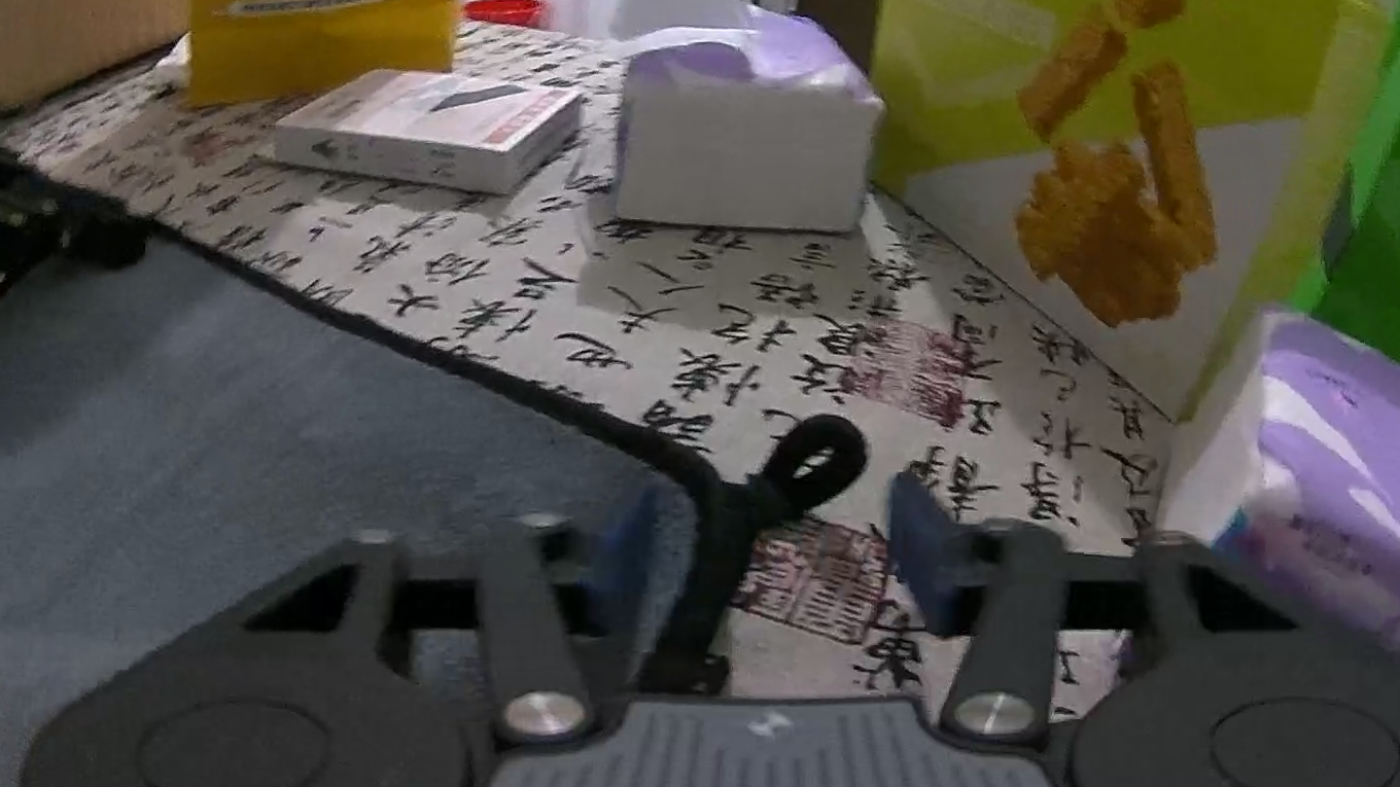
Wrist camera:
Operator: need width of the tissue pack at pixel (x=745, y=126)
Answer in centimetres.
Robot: 9.6
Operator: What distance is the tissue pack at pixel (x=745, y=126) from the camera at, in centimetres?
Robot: 28.0
